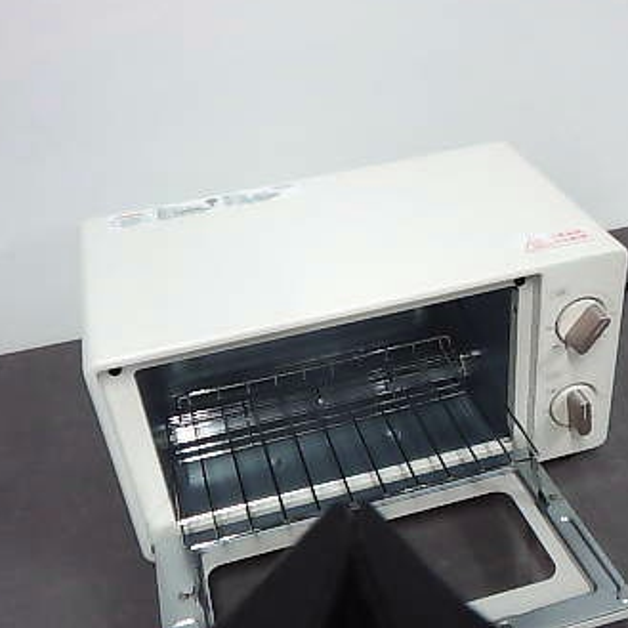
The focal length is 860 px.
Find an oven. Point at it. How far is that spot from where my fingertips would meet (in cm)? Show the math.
Where the fingertips would meet: pixel (358, 564), depth ≈ 12.3 cm
Oven: pixel (336, 279), depth ≈ 57.1 cm
Forward = object depth − fingertip depth = 57.1 − 12.3 = 44.8 cm
Right of the fingertips ≈ -1.0 cm
Down from the fingertips ≈ -8.1 cm
Distance = √(forward² + right² + down²) = √(44.8² + (-1.0)² + (-8.1)²) = 45.5 cm
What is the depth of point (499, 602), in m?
0.551
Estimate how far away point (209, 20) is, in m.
0.784
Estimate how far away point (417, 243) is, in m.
0.603
